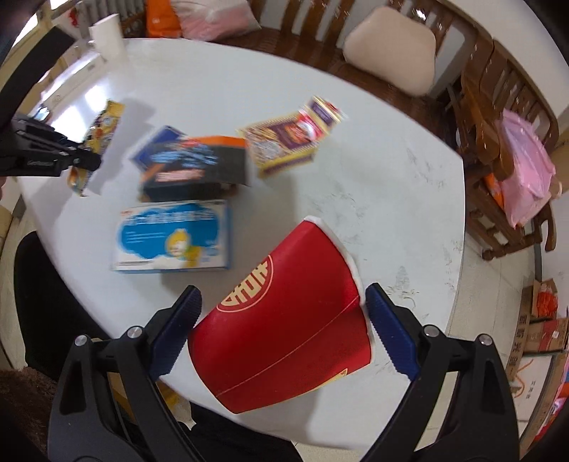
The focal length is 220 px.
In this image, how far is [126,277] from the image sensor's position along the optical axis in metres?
0.16

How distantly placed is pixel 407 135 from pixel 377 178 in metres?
0.12

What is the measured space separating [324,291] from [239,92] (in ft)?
0.92

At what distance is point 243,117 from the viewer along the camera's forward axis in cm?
23.7

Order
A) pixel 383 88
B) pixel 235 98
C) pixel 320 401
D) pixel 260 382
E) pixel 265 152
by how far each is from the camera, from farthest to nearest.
pixel 383 88, pixel 235 98, pixel 265 152, pixel 320 401, pixel 260 382

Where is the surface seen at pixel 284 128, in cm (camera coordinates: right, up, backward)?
(0.0, 10.3, -21.1)

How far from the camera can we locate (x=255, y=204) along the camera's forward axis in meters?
0.20

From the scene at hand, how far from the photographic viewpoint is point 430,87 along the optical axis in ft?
2.11

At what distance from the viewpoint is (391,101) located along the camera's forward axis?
26.37 inches

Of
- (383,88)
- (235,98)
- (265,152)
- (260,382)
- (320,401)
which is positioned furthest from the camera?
(383,88)

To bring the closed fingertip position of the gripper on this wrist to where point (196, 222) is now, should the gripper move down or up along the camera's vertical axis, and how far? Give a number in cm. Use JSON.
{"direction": "up", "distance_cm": 4.1}

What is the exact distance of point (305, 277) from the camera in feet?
0.31

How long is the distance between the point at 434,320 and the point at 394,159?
0.20 m

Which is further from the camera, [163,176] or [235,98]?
[235,98]

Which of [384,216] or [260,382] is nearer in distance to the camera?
[260,382]

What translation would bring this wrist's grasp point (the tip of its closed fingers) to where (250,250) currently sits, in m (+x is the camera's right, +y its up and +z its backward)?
(-0.030, 0.018, -0.054)

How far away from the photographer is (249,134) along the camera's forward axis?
7.99 inches

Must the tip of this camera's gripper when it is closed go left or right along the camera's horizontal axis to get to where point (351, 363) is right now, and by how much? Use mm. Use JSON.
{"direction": "right", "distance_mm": 36}

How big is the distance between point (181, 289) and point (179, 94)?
0.863 feet

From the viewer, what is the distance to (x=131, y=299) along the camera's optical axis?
0.498 ft

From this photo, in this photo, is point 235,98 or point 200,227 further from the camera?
point 235,98

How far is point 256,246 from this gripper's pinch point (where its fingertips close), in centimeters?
6.5

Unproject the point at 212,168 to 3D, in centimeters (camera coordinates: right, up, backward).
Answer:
(-5.6, 4.6, -15.8)

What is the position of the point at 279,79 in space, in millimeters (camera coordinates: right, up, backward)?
(-7, 226, -278)

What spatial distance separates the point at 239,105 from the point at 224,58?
0.16 metres

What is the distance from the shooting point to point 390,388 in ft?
0.50

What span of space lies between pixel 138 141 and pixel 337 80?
0.32 meters
